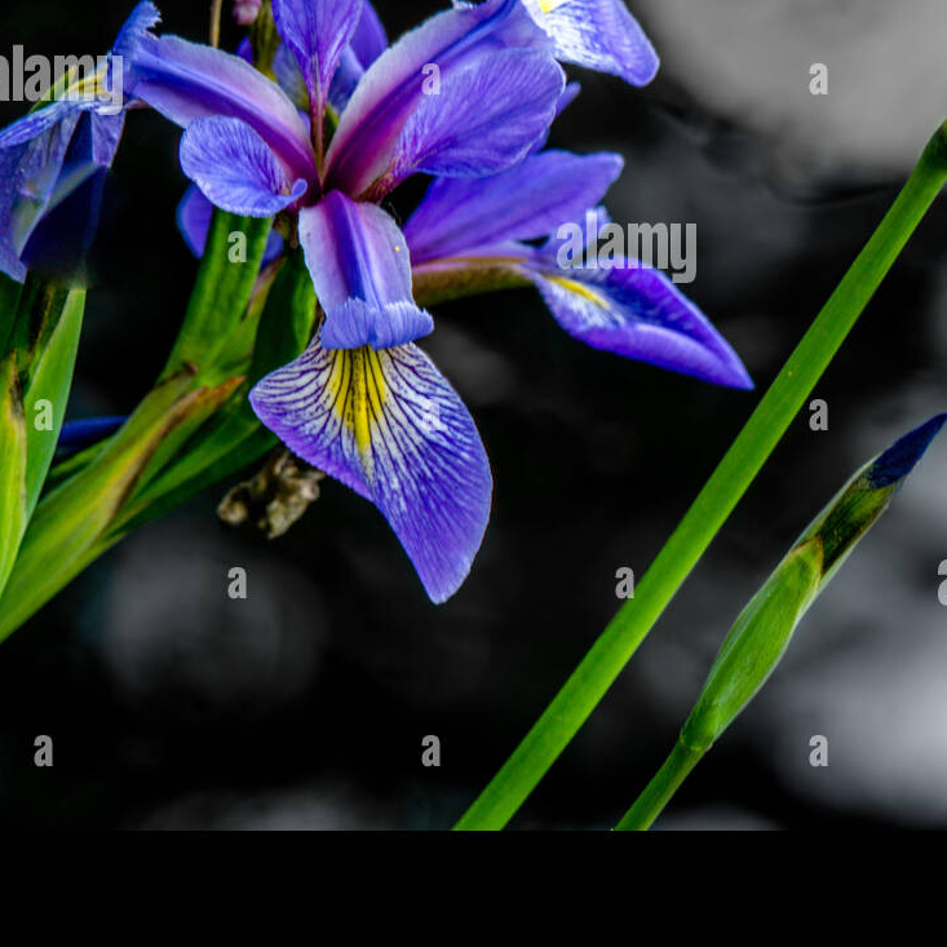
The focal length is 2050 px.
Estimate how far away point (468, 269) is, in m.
0.30
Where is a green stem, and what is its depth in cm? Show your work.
Location: (709, 504)
Edges: (487, 827), (946, 156)
Size in the image = √((946 - 487)² + (827 - 156)²) = 813 px
True size ≈ 10.4 cm
Distance = focal length × true size / size in the image = 2050 × 10.4 / 813 = 26.2 cm
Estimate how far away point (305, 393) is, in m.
0.26
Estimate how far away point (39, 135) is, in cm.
26.5
